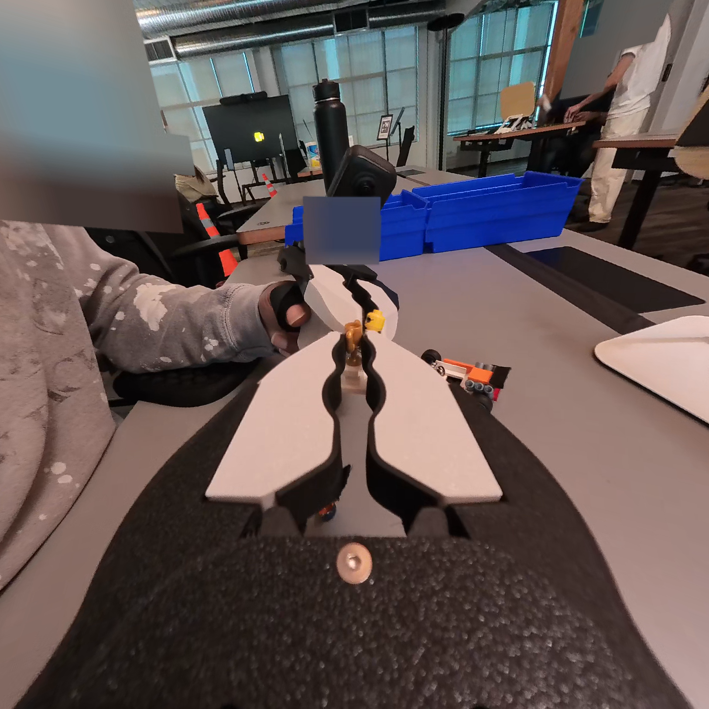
Which one is more in the foreground, the small gold trophy at (x=353, y=333) or the white tray at (x=660, y=356)?
Answer:
The small gold trophy
Which one is more in the foreground, point (x=337, y=6) or point (x=520, y=271)?
Answer:
Point (x=520, y=271)
Which one is more in the foreground, point (x=582, y=442) or point (x=575, y=115)?
Answer:
Point (x=582, y=442)
Which one is more in the foreground, point (x=5, y=657) or point (x=639, y=91)?
Answer:
Point (x=5, y=657)
Estimate how far from the lens point (x=248, y=123) is. I need it in millimeters. A rough figure will do.
Answer:
4846 millimeters
